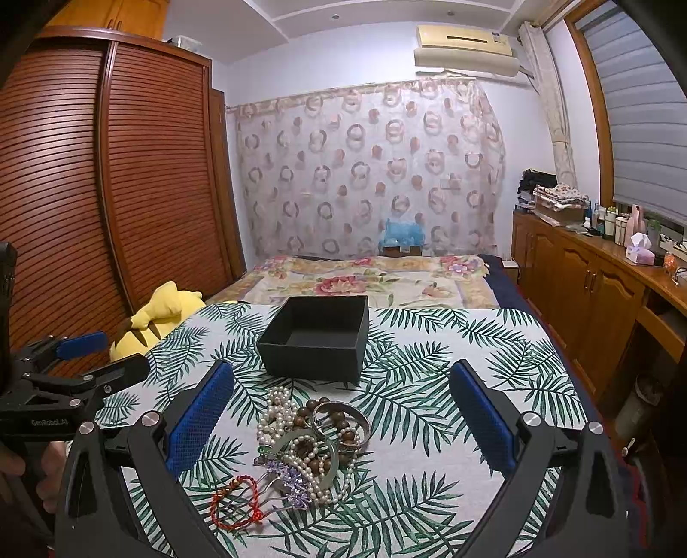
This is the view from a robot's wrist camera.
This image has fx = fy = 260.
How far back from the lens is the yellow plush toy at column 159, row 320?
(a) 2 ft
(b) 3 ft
a

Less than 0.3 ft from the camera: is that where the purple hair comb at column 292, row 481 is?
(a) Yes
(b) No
b

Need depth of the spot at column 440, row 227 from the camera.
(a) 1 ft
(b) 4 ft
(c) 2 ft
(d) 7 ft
d

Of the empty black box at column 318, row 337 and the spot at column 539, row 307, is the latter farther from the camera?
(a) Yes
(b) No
a

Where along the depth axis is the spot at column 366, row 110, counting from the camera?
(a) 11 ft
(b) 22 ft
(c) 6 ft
c

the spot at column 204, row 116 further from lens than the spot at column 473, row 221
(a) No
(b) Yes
a

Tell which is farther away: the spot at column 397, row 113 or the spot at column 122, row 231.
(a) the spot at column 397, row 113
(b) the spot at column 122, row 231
a

